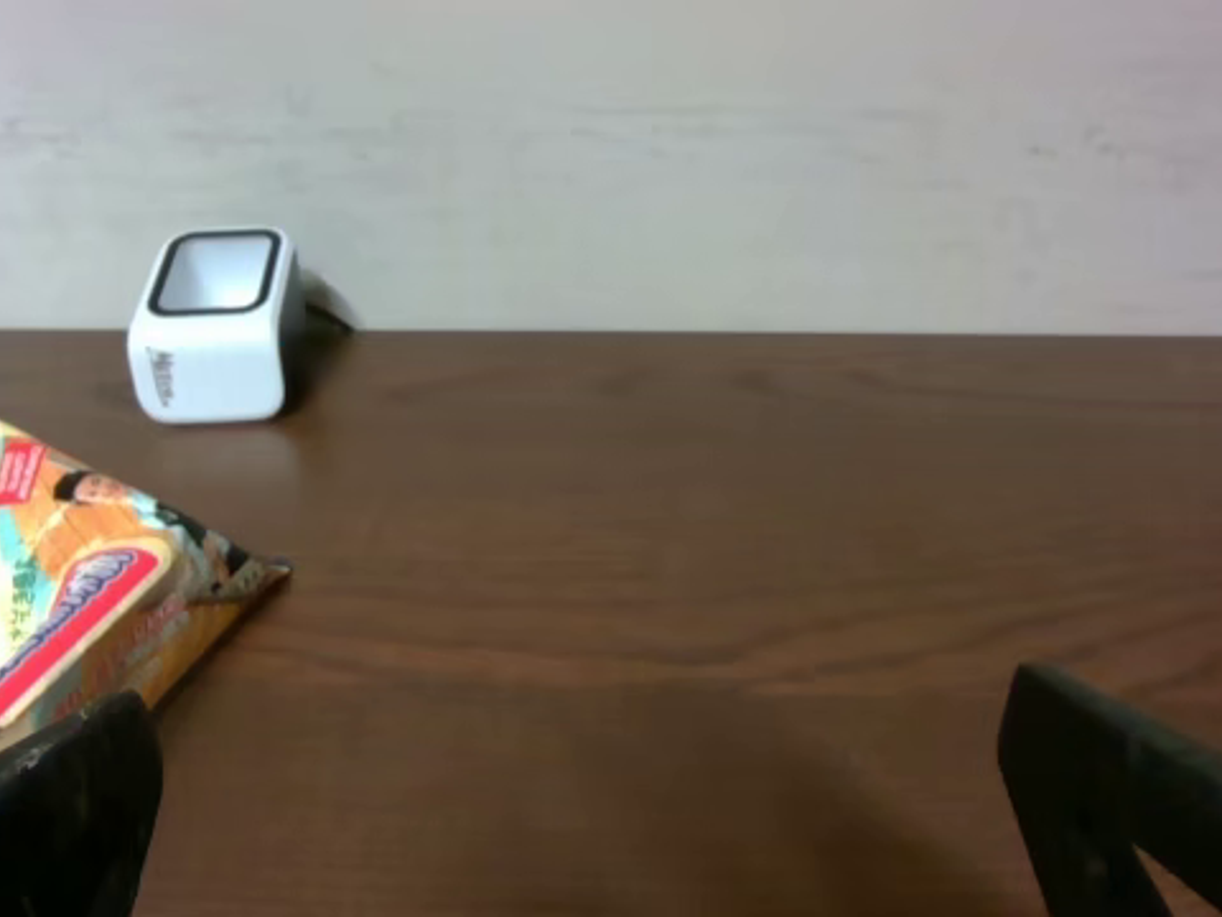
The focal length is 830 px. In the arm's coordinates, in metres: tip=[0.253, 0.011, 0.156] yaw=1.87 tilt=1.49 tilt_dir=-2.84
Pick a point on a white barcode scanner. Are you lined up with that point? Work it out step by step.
White barcode scanner: pixel (217, 327)
Going straight down, the gripper lands: below the picture
Error right in the picture ≈ -0.199 m
Error up in the picture ≈ 0.374 m
Picture right, in the arm's axes = (cos(yaw), sin(yaw)) = (cos(1.87), sin(1.87)) = (-0.295, 0.956)
Picture up, in the arm's axes = (-sin(yaw), cos(yaw)) = (-0.956, -0.295)
Move = error right × picture right + error up × picture up = -0.199 × (-0.295, 0.956) + 0.374 × (-0.956, -0.295) = (-0.299, -0.301) m
Goal = tip + move = (0.253, 0.011) + (-0.299, -0.301) = (-0.046, -0.290) m
Distance to move = √((-0.299)² + (-0.301)²) = 0.424 m
Lined up (within 0.02 m)? 0.424 ≥ 0.02, so no
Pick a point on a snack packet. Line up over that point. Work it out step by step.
Snack packet: pixel (98, 587)
Going straight down, the gripper lands: below the picture
Error right in the picture ≈ -0.166 m
Error up in the picture ≈ 0.162 m
Picture right, in the arm's axes = (cos(yaw), sin(yaw)) = (cos(1.87), sin(1.87)) = (-0.295, 0.956)
Picture up, in the arm's axes = (-sin(yaw), cos(yaw)) = (-0.956, -0.295)
Move = error right × picture right + error up × picture up = -0.166 × (-0.295, 0.956) + 0.162 × (-0.956, -0.295) = (-0.106, -0.206) m
Goal = tip + move = (0.253, 0.011) + (-0.106, -0.206) = (0.147, -0.195) m
Distance to move = √((-0.106)² + (-0.206)²) = 0.232 m
Already lined up (within 0.02 m)? 0.232 ≥ 0.02, so no
